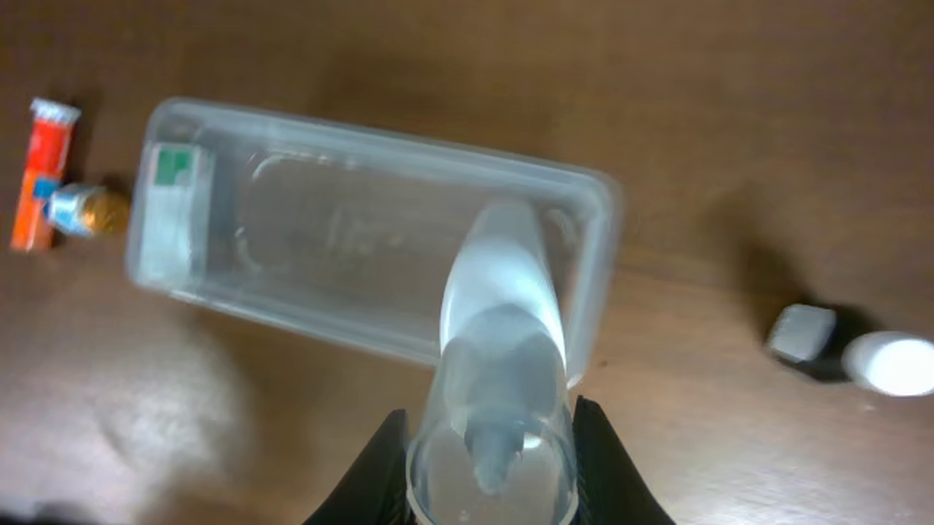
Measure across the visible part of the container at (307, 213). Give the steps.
Real span ≈ 18.5 cm
Opposite edges: (351, 347), (391, 133)
Span in the image = √((391 - 351)² + (347 - 133)²) = 218 px
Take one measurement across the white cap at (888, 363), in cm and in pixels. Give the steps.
Real span ≈ 3.2 cm
Opposite edges: (888, 331), (888, 394)
Span in the image = 394 - 331 = 63 px
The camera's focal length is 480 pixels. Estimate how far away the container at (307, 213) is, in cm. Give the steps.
Distance = focal length · real span / span in the image = 480 · 18.5 / 218 = 40.7 cm
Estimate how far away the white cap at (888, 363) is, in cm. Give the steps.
Distance = focal length · real span / span in the image = 480 · 3.2 / 63 = 24.4 cm
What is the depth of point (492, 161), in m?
0.384
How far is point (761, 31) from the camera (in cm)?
34.8
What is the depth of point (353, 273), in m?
0.406
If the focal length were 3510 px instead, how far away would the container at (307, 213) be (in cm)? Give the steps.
Distance = focal length · real span / span in the image = 3510 · 18.5 / 218 = 297.9 cm
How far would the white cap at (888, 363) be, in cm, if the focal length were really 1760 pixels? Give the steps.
Distance = focal length · real span / span in the image = 1760 · 3.2 / 63 = 89.4 cm
